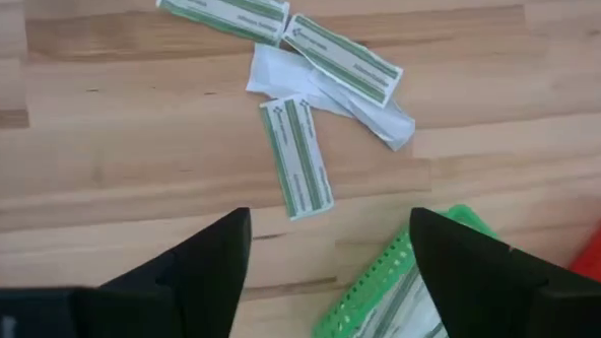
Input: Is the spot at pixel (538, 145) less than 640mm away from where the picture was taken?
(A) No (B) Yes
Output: B
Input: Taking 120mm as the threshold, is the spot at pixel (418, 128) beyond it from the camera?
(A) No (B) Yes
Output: B
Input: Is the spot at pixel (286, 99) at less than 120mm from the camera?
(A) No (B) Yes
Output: A
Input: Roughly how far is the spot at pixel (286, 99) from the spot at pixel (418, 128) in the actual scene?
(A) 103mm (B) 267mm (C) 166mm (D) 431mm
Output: A
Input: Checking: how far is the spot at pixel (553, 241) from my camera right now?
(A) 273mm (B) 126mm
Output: A
